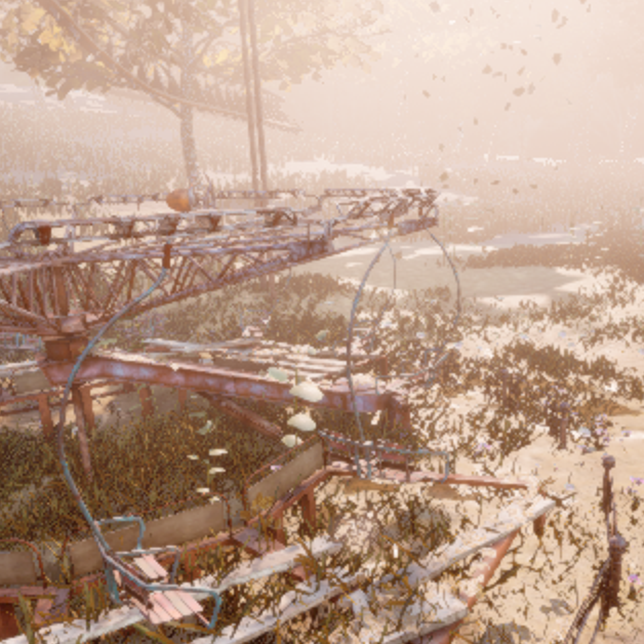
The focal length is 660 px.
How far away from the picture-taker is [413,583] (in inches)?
224

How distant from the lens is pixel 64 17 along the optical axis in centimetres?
2463

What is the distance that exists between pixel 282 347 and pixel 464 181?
3861 centimetres

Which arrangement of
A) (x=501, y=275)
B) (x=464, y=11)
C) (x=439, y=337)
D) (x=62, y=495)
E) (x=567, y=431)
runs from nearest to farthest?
(x=62, y=495) → (x=567, y=431) → (x=439, y=337) → (x=501, y=275) → (x=464, y=11)

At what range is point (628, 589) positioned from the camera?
6.45 m

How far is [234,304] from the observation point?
1969 centimetres

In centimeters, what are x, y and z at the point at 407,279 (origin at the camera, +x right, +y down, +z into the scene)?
(313, -145, 2364)

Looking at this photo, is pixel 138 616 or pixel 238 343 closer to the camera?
pixel 138 616

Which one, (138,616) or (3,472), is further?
(3,472)

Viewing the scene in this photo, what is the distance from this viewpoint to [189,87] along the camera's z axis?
99.9ft

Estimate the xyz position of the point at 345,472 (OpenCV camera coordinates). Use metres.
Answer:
(0.32, 1.93, 8.20)

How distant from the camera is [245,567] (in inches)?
242

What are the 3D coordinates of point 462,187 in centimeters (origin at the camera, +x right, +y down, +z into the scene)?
(1053, -981, 4863)

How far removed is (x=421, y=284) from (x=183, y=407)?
40.2 feet

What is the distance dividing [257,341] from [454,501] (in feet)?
22.0

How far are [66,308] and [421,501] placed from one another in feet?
17.7

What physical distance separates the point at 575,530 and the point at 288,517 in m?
3.56

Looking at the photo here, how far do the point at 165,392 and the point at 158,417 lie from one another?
3225mm

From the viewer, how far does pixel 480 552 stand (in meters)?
6.70

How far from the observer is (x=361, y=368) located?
46.3 ft

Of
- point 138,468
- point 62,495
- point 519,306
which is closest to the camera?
point 62,495

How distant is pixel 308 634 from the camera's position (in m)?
6.19

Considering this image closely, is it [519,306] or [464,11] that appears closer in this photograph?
[519,306]
